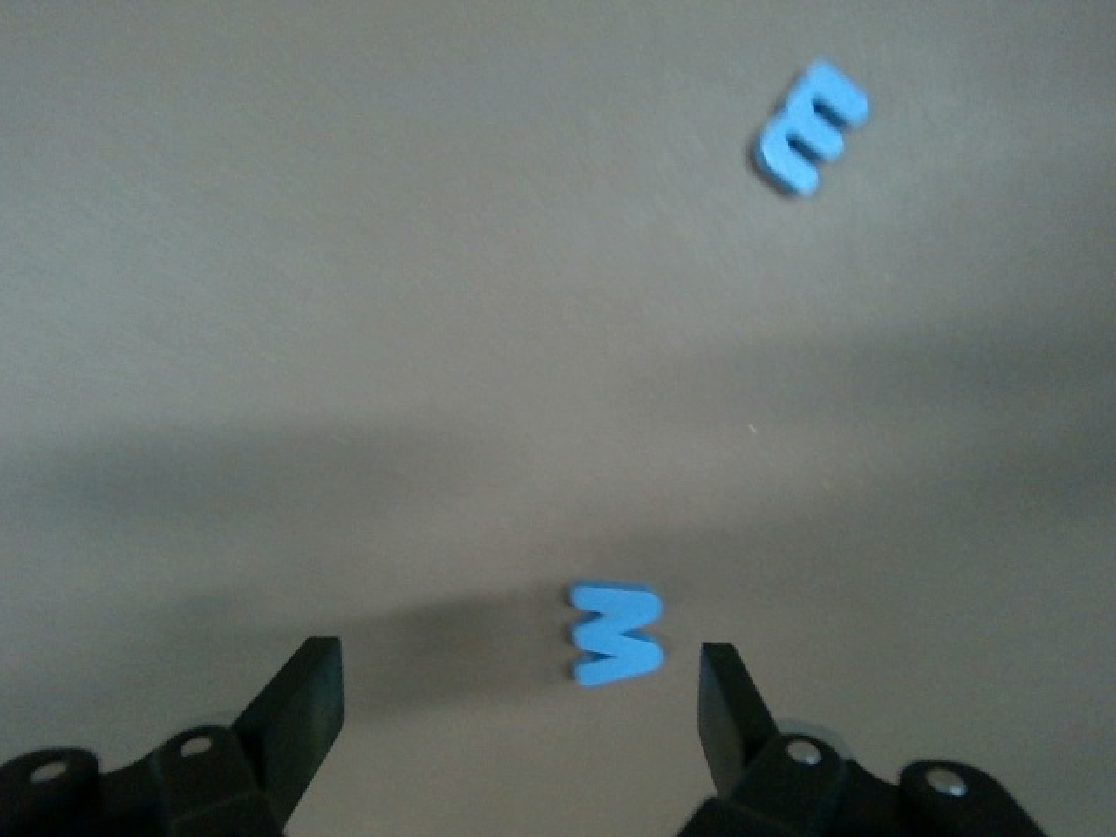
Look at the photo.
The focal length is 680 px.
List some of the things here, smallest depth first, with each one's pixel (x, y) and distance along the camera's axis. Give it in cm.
1. blue letter: [823, 102]; 22.0 cm
2. blue letter: [611, 639]; 24.2 cm

